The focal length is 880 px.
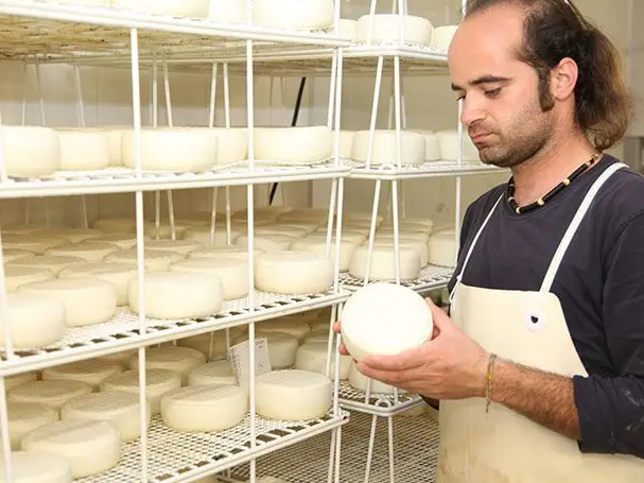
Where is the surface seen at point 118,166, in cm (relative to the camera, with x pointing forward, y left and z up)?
(199, 46, 17)

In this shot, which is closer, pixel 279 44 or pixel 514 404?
pixel 514 404

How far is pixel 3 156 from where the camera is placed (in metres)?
1.45

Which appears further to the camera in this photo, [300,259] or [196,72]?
[196,72]

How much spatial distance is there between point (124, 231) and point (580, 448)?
1.56m

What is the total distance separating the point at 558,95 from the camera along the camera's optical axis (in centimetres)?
170

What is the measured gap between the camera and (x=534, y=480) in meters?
1.68

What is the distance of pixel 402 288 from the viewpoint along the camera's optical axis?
5.79ft

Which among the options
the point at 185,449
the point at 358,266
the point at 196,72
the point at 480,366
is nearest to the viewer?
the point at 480,366

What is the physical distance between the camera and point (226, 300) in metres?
2.02

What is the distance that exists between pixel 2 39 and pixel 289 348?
1.12m

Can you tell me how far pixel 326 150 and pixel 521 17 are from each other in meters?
0.65

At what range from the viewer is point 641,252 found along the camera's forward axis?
58.8 inches

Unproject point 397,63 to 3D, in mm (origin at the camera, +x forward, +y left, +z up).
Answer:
(2168, -186, 439)

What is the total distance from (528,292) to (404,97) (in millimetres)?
2472

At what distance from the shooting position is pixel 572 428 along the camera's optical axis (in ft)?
5.03

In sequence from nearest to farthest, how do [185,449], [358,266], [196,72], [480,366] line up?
1. [480,366]
2. [185,449]
3. [358,266]
4. [196,72]

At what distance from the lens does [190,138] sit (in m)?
1.82

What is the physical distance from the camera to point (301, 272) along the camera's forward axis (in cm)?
206

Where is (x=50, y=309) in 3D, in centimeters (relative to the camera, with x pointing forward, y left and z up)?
(156, 48, -12)

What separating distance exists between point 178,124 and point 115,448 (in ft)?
5.28

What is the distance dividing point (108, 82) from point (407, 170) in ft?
3.96

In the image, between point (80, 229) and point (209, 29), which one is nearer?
point (209, 29)
